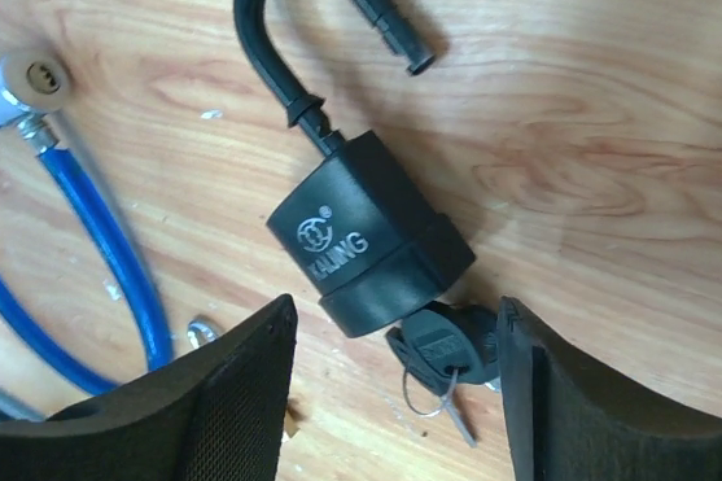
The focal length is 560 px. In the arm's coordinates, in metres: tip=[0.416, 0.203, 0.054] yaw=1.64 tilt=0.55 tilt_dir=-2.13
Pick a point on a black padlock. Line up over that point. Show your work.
Black padlock: at (383, 253)
Spot straight below the gripper: (413, 293)
Error right in the image ≈ -0.009 m
Error up in the image ≈ 0.011 m
Image right, in the arm's axes = (cos(yaw), sin(yaw)) = (cos(1.64), sin(1.64)) = (-0.069, 0.998)
Image up, in the arm's axes = (-sin(yaw), cos(yaw)) = (-0.998, -0.069)
Move = error right × image right + error up × image up = -0.009 × (-0.069, 0.998) + 0.011 × (-0.998, -0.069) = (-0.010, -0.010) m
Goal = tip + move = (0.416, 0.203) + (-0.010, -0.010) = (0.406, 0.193) m
Distance to move = √((-0.010)² + (-0.010)²) = 0.014 m
Lined up already (within 0.02 m)? 0.014 < 0.02, so yes
